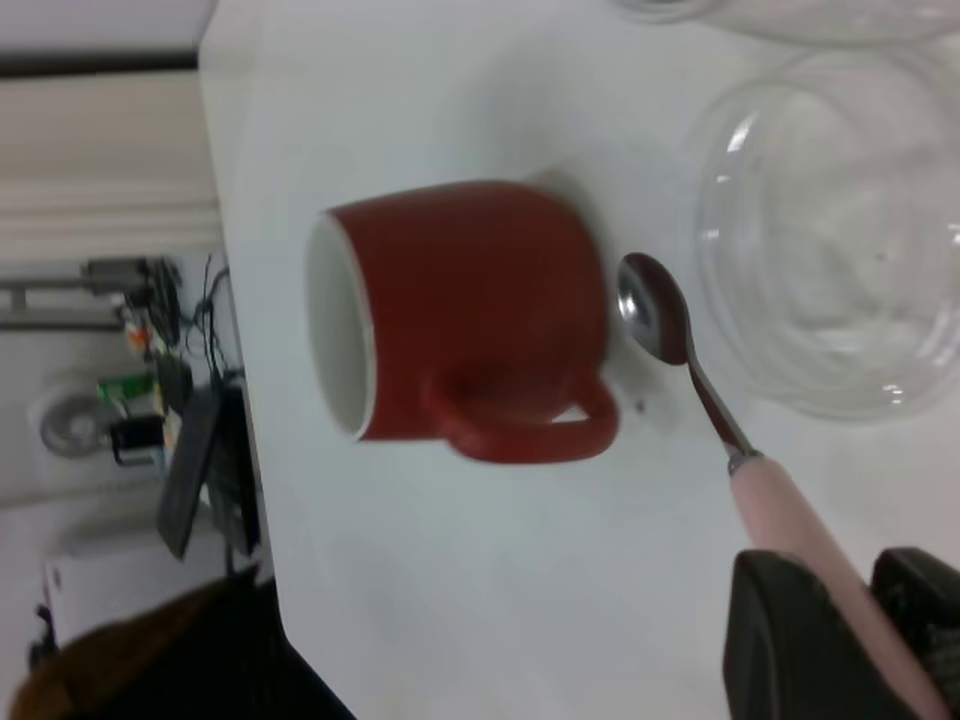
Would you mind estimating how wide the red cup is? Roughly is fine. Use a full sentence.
The true width of the red cup is 11 centimeters.
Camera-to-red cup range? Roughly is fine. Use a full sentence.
The camera's distance to the red cup comes out to 28 centimeters.
